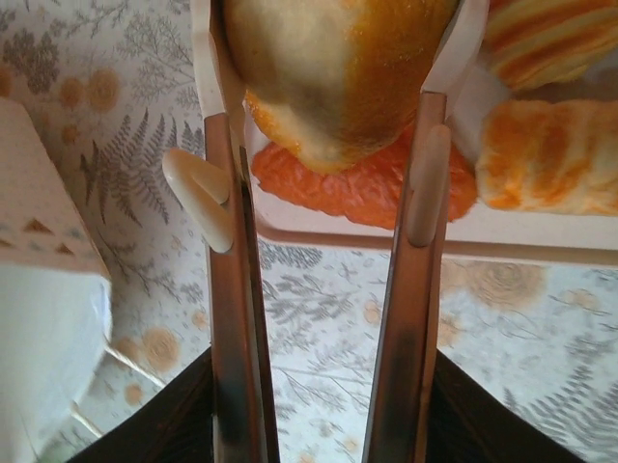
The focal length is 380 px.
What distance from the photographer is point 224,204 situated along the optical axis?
8.6 centimetres

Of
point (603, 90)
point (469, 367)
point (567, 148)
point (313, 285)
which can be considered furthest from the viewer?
point (313, 285)

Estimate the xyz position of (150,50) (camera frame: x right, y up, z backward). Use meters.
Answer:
(-0.138, 0.158, -0.320)

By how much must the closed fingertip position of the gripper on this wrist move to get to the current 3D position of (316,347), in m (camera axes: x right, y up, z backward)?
(0.002, -0.050, -0.179)

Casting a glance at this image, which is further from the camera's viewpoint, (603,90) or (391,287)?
(603,90)

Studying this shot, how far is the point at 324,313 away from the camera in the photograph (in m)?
0.272

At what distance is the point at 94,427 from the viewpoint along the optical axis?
0.355m

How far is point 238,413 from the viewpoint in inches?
3.03

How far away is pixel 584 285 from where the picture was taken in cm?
21.7

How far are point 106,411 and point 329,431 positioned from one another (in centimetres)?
21.9

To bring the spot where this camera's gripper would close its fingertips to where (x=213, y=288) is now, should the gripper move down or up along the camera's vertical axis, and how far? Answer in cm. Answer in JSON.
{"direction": "up", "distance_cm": 2.0}

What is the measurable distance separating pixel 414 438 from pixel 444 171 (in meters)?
0.055

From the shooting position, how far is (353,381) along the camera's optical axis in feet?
0.874

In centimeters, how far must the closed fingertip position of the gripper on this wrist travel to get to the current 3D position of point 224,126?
6.4

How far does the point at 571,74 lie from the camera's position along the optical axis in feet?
0.638

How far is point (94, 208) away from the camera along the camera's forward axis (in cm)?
34.7

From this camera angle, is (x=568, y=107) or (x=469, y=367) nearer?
(x=568, y=107)

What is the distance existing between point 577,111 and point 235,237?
0.600 feet

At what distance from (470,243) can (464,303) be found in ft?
0.127

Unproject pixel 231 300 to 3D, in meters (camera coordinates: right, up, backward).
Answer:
(-0.017, -0.014, -0.081)

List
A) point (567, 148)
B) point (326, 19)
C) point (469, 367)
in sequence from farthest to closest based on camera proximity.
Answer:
point (469, 367) → point (567, 148) → point (326, 19)

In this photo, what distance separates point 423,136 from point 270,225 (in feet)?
0.675

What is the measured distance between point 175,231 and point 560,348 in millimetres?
288

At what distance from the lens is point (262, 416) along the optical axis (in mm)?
78

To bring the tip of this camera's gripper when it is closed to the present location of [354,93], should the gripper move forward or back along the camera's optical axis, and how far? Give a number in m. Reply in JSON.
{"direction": "forward", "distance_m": 0.017}

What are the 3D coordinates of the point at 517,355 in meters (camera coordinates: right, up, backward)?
(0.128, -0.074, -0.230)

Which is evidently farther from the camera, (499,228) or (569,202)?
(499,228)
